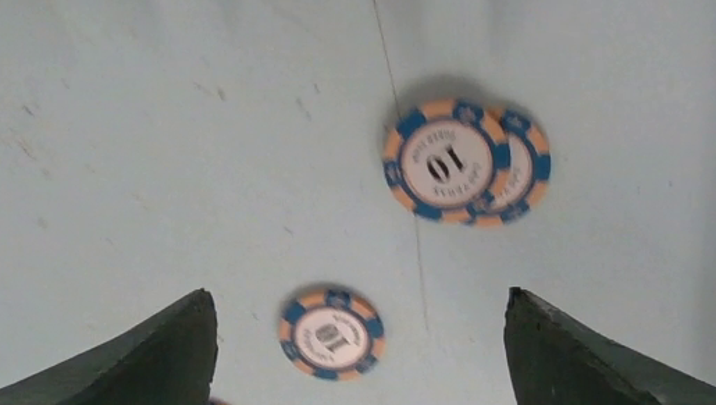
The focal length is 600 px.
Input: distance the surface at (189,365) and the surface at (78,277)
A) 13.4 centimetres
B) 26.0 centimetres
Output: A
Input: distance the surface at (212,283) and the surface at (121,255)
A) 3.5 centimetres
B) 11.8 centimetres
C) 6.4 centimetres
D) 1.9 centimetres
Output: A
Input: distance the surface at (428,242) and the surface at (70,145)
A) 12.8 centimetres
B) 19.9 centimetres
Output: A
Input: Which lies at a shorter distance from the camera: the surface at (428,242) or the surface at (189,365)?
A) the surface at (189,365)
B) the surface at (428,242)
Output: A
